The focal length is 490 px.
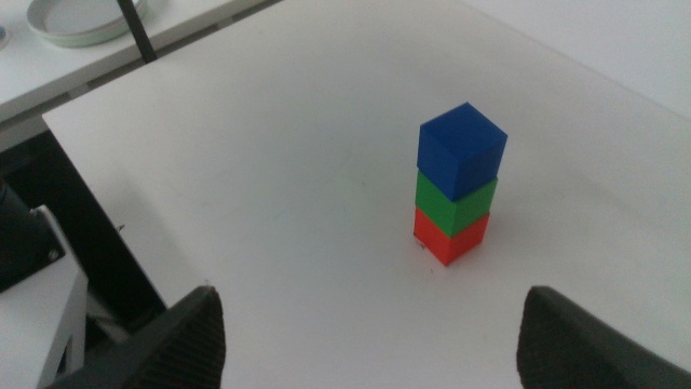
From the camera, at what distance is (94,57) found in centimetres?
71.3

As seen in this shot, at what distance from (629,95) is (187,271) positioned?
56.9 centimetres

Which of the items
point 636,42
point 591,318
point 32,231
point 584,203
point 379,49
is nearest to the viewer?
point 591,318

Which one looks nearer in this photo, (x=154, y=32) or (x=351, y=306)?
(x=351, y=306)

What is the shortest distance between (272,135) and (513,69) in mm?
334

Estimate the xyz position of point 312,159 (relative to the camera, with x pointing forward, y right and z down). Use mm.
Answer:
(578, -39, -40)

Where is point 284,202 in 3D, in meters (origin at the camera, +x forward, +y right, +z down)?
(0.543, -0.068, 0.010)

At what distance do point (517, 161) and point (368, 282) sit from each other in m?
0.229

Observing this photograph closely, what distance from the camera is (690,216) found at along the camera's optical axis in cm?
50.6

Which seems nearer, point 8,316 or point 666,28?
point 8,316

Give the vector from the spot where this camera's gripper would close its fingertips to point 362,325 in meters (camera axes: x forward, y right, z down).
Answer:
(0.334, 0.009, 0.091)

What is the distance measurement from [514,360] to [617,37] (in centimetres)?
41.7

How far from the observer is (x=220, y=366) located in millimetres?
114

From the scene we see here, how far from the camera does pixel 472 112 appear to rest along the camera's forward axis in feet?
1.300

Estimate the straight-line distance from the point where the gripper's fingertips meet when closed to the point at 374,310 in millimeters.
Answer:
351

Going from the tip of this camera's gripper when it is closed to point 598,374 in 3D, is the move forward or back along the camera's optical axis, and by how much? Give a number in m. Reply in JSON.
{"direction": "back", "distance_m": 0.032}

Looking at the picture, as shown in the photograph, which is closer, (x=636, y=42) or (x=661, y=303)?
(x=661, y=303)

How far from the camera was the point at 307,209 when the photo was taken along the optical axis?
1.759 ft

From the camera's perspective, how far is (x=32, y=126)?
27.64 inches

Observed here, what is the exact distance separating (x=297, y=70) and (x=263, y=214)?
241mm

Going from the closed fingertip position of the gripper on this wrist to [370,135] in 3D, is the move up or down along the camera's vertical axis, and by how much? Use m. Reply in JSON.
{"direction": "up", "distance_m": 0.102}

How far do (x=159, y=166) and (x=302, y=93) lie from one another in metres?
0.204

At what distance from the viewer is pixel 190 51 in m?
0.717

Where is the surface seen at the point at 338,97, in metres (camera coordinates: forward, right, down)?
(0.640, -0.010, -0.125)

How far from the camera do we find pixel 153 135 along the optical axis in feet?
2.029

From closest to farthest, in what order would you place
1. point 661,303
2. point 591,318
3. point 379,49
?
point 591,318 → point 661,303 → point 379,49

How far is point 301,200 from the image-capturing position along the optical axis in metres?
0.544
